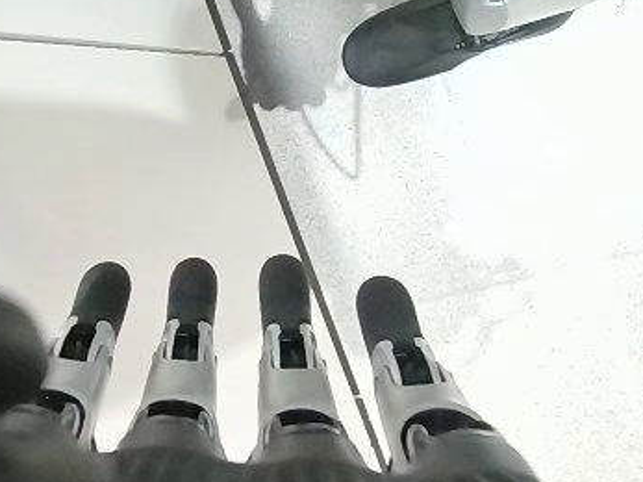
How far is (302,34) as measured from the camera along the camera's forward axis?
0.56 metres

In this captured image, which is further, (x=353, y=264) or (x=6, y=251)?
(x=353, y=264)

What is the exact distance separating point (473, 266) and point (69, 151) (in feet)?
1.47

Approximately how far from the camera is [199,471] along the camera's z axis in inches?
2.64

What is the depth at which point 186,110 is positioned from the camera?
39.2 centimetres

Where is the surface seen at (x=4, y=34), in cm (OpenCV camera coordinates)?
(-14.0, -9.4, 23.3)

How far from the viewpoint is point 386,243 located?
61.0cm

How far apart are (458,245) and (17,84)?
462 millimetres

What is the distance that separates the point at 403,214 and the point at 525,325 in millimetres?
163

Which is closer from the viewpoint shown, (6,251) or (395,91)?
(6,251)

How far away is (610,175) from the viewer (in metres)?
0.57

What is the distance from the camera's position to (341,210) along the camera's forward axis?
1.993ft

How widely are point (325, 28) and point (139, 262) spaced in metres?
0.37

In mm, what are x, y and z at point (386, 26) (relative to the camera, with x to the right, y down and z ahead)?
(53, -189, 539)

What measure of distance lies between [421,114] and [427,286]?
17.2 centimetres

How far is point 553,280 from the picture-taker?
0.60 m

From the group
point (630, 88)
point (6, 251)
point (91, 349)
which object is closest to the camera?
point (91, 349)

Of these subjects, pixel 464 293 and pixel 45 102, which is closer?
pixel 45 102

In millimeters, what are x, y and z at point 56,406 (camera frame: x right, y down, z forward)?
(-43, 27, 83)

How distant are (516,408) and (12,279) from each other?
56.2cm

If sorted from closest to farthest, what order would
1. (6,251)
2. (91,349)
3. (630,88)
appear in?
(91,349)
(6,251)
(630,88)

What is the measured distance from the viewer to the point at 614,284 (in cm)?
58.8

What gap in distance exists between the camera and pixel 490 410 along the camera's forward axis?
2.074 feet
